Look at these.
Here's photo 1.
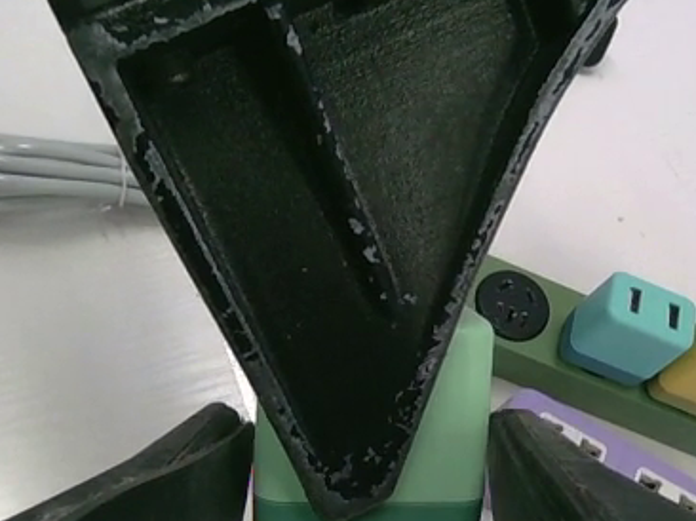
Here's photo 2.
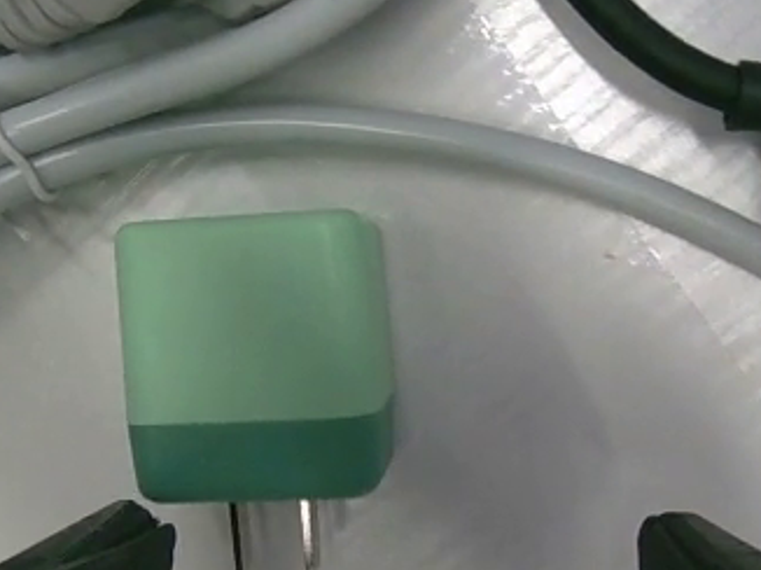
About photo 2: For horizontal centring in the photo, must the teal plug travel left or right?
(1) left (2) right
(2) right
